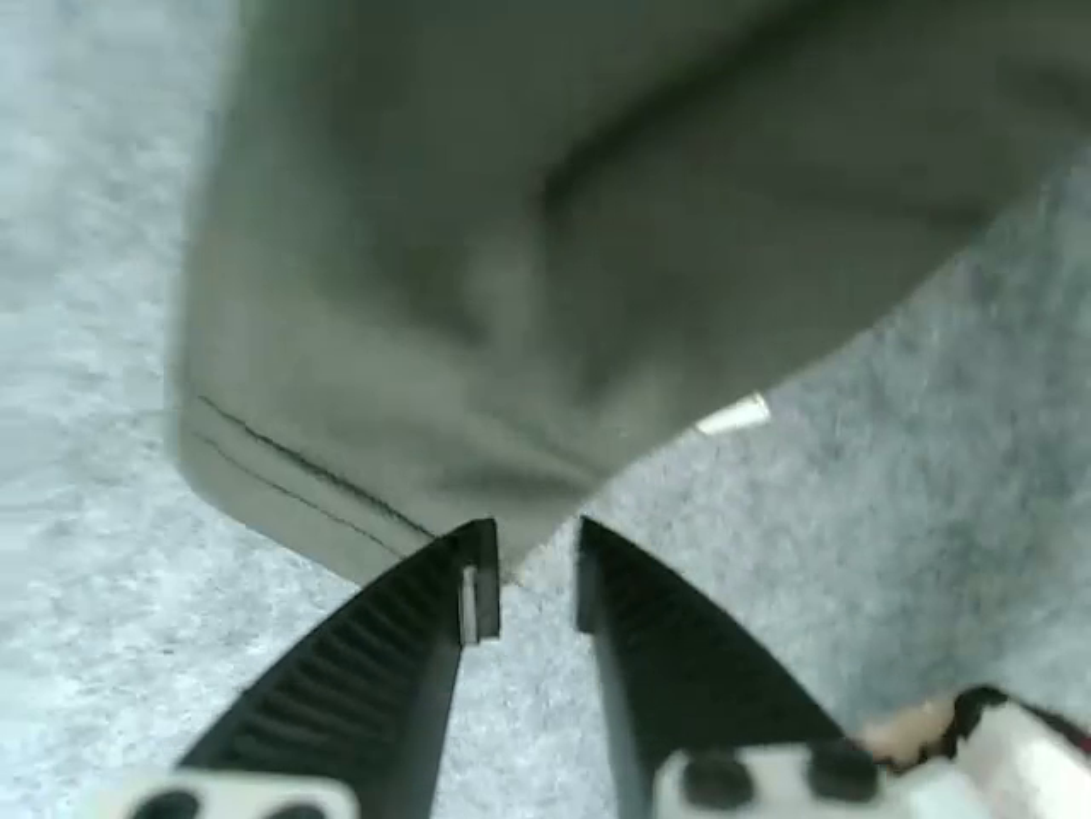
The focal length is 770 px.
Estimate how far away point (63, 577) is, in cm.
17.6
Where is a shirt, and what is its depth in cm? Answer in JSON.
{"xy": [512, 258], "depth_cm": 15.1}
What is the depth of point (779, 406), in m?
0.176
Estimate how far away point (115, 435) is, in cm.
16.1
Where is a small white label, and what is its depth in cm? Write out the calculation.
Location: (732, 417)
Endpoints: (696, 424), (767, 407)
Apparent size = √((767 - 696)² + (424 - 407)²) = 73 px
Real size ≈ 1.7 cm
Distance = focal length · real size / apparent size = 770 · 1.7 / 73 = 17.9 cm
